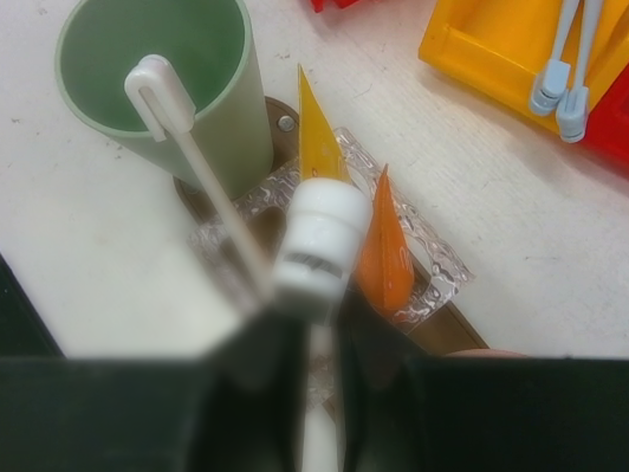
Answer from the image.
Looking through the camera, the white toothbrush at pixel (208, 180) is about 0.199 meters away.
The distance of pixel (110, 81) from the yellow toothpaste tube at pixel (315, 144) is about 0.127 meters.
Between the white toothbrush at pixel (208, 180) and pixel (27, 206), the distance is 0.245 meters.
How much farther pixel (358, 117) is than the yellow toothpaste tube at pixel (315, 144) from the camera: 0.180 meters.
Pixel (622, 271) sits 0.301 meters from the camera.
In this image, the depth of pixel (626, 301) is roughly 0.296 meters.
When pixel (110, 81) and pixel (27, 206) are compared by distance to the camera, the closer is pixel (110, 81).
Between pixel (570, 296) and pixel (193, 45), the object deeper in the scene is pixel (570, 296).
